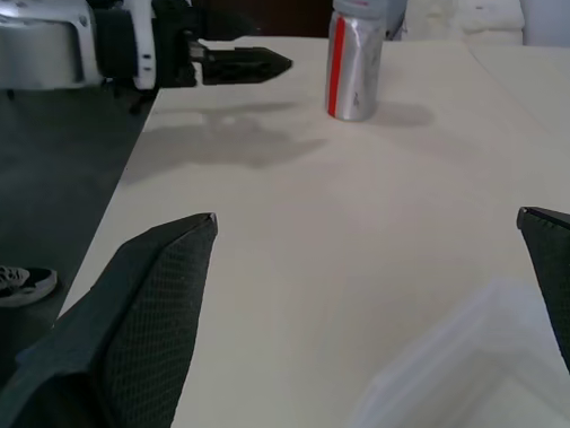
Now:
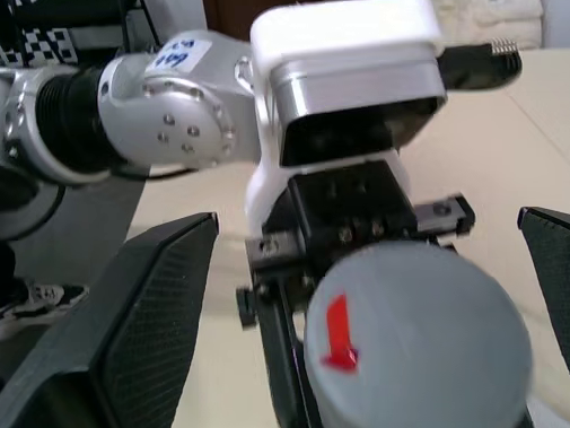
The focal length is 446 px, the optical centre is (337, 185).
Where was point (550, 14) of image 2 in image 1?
[531, 26]
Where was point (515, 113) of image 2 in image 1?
[501, 96]
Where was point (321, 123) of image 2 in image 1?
moved
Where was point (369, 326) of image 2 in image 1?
moved
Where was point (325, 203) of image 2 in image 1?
moved
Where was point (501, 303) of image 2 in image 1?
moved
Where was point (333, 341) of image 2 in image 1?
moved
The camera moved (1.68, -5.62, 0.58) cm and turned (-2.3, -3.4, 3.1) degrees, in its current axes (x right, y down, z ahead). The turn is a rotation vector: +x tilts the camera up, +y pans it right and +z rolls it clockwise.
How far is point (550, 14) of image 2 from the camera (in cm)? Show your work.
Match in image 1: (531, 26)
Lens distortion: small
With the camera's turn undone = (531, 26) rotated by (2.3, 3.4, -3.1) degrees = (557, -11)
Disparity in y = -11 − 14 = -25 px
Pixels from centre = -11 − 185 = -196 px
Depth = (focal length × move down − pixels from centre × move ahead) / disparity = (446 × (-5.62) − (-196) × 0.58) / (-25) = (-2506.52 − (-113.68)) / (-25) = -2392.84 / (-25) = 95.7 cm
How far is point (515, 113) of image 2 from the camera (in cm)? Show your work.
Match in image 1: (501, 96)
Lens distortion: small
With the camera's turn undone = (501, 96) rotated by (2.3, 3.4, -3.1) degrees = (528, 65)
Disparity in y = 65 − 113 = -48 px
Pixels from centre = 65 − 185 = -120 px
Depth = (focal length × move down − pixels from centre × move ahead) / disparity = (446 × (-5.62) − (-120) × 0.58) / (-48) = (-2506.52 − (-69.6)) / (-48) = -2436.92 / (-48) = 50.8 cm
